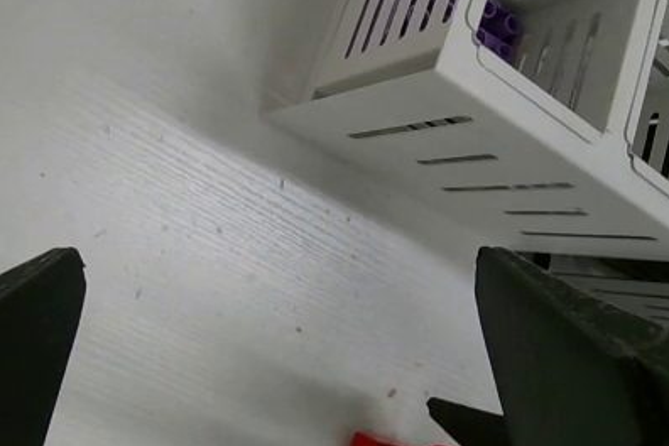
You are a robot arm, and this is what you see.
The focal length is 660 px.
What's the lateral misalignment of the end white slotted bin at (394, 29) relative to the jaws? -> 4.4 cm right.
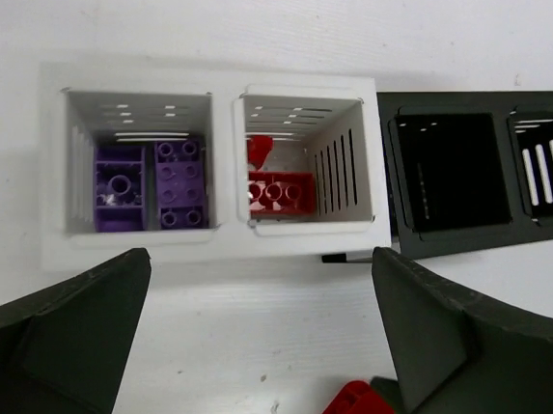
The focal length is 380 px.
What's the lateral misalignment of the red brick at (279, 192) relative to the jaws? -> 1.1 cm right.
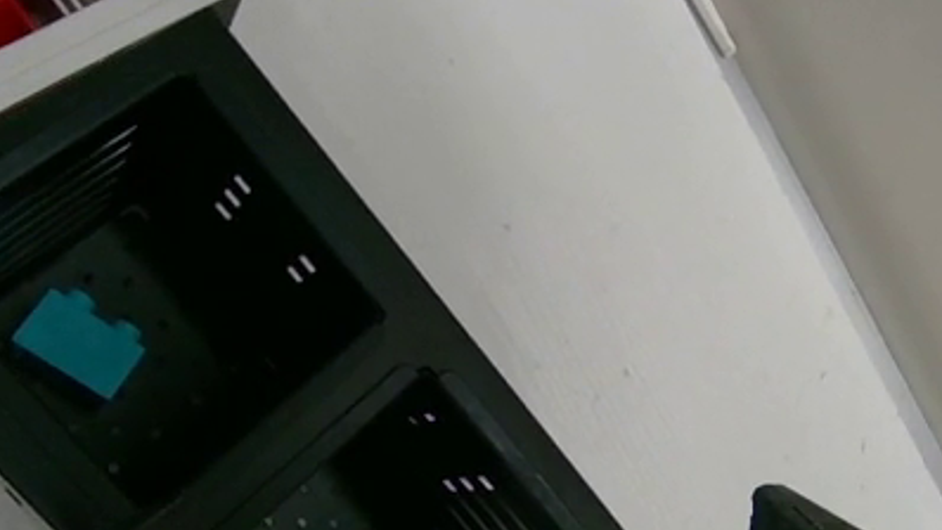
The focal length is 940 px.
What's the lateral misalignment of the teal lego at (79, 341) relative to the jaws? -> 11.9 cm left.
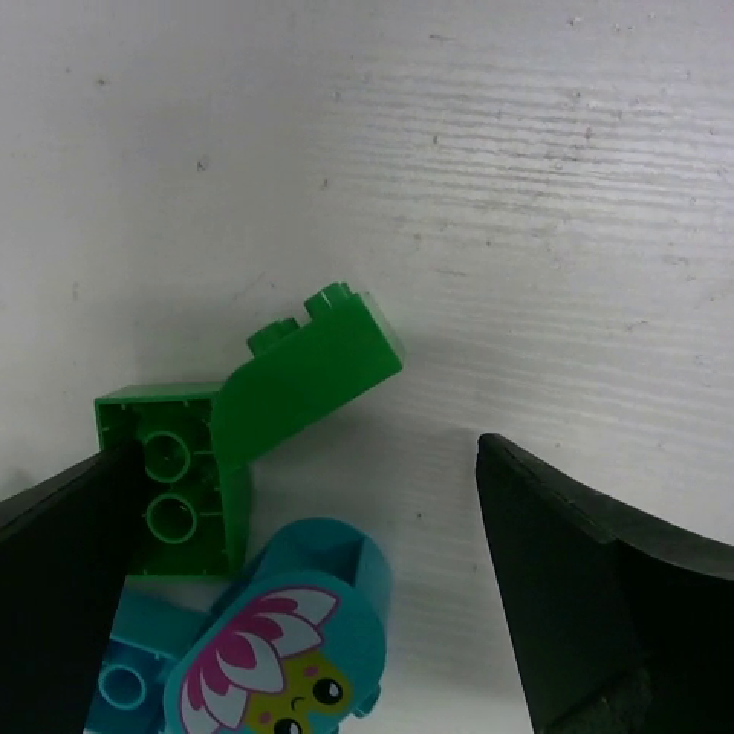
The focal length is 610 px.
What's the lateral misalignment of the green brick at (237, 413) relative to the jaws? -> 1.6 cm left.
